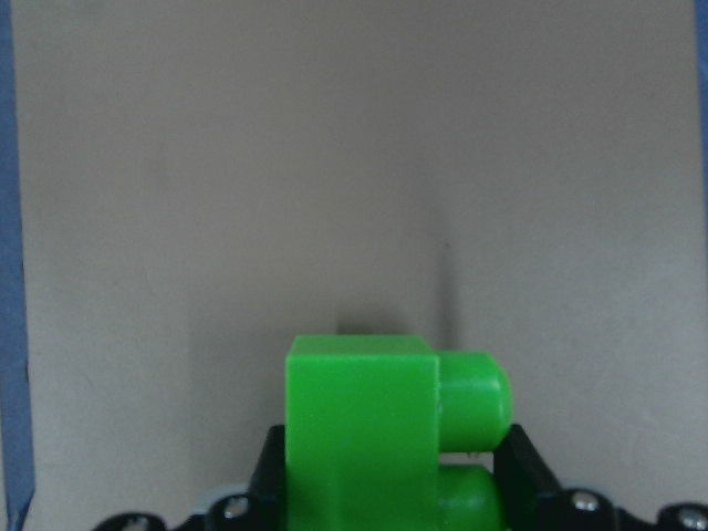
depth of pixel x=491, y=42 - 6.9 in
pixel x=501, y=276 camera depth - 6.9 in
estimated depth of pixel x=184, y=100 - 6.8 in
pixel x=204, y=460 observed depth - 6.8 in
